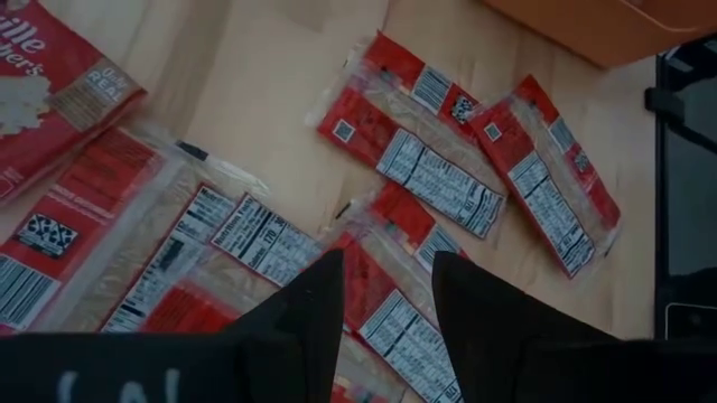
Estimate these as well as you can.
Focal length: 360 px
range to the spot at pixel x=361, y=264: 9.4 inches
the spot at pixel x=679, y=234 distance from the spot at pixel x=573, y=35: 9.4 inches
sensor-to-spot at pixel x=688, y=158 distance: 16.1 inches
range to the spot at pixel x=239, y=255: 8.6 inches
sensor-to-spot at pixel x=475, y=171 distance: 11.6 inches
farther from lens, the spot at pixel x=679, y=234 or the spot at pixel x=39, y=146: the spot at pixel x=679, y=234
